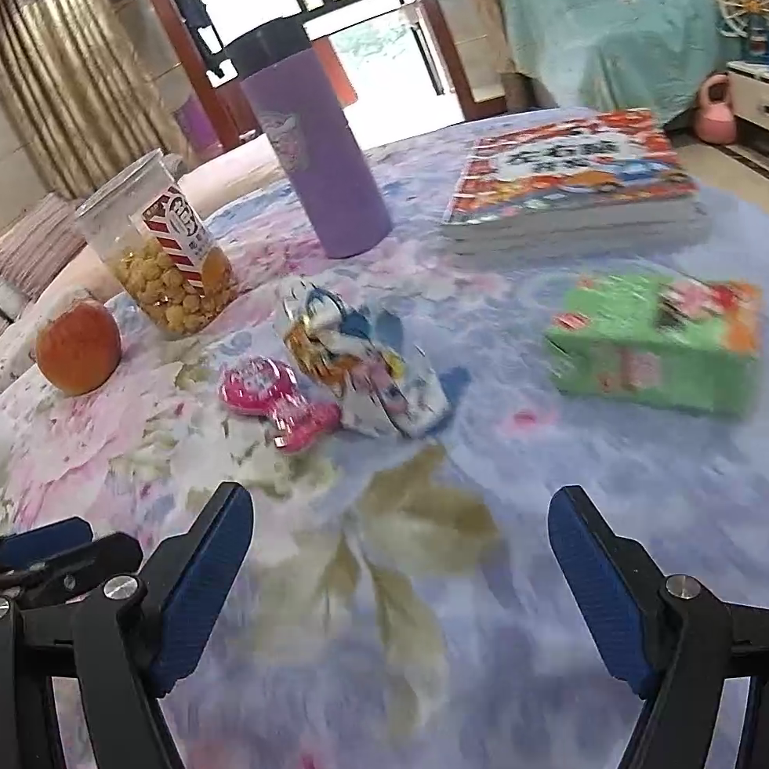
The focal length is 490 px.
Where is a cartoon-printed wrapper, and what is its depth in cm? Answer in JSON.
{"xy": [385, 384], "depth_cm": 19.1}
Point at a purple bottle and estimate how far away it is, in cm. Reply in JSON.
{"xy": [284, 83], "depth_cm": 29.2}
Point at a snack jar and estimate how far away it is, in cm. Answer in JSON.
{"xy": [141, 225], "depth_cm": 34.0}
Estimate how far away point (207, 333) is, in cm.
36.6
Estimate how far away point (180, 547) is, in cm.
8.4
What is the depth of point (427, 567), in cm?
15.4
